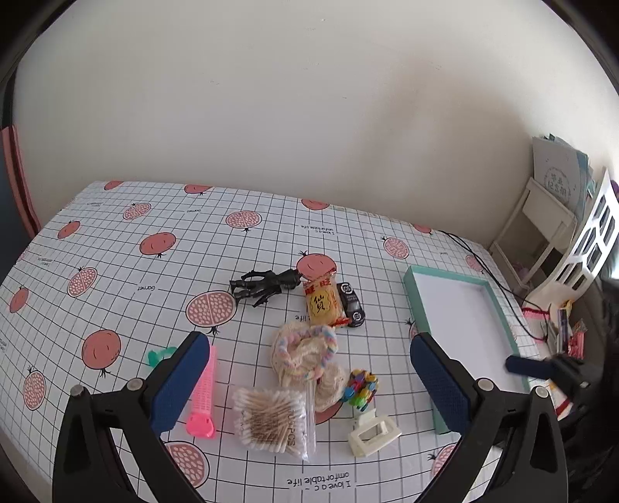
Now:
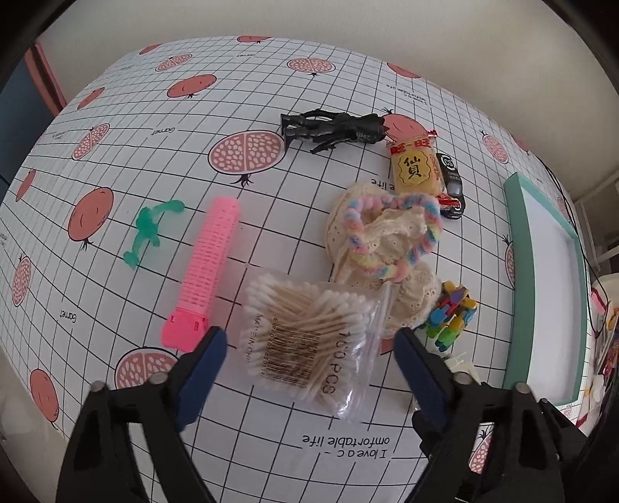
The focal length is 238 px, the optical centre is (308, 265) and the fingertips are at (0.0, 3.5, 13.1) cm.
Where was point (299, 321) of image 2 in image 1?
[266, 409]
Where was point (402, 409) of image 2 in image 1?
[349, 452]
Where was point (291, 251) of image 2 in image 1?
[253, 373]
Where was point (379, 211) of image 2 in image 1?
[299, 341]
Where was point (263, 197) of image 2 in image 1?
[228, 341]
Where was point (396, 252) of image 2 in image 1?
[313, 362]
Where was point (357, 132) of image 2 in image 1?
[281, 285]
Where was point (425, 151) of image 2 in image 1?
[327, 289]
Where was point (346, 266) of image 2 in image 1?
[285, 376]
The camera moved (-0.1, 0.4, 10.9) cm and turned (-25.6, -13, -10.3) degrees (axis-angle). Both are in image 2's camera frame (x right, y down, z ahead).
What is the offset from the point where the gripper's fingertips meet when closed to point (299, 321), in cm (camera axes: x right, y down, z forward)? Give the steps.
In image 1: (266, 409)
Lens distortion: too large to triangulate
Depth ≈ 12.3 cm
Right of the camera = (x − centre x) × depth ÷ focal length = (299 − 308) × 12.3 ÷ 238 = -0.5 cm
Down from the camera = (y − centre y) × depth ÷ focal length = (321 − 265) × 12.3 ÷ 238 = 2.9 cm
From the fingertips = (right, down, depth) − fingertips = (-0.5, 2.9, 12.3) − (0.0, 3.5, 13.1) = (-0.5, -0.6, -0.8) cm
Between the fingers? yes
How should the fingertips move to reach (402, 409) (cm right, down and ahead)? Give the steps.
In image 1: (349, 452)
Lens distortion: too large to triangulate
Depth ≈ 13.8 cm
Right of the camera ≈ 6.7 cm
Down from the camera ≈ 10.2 cm
From the fingertips = (right, down, depth) − fingertips = (6.7, 10.2, 13.8) − (0.0, 3.5, 13.1) = (6.7, 6.7, 0.7) cm
Between the fingers? no
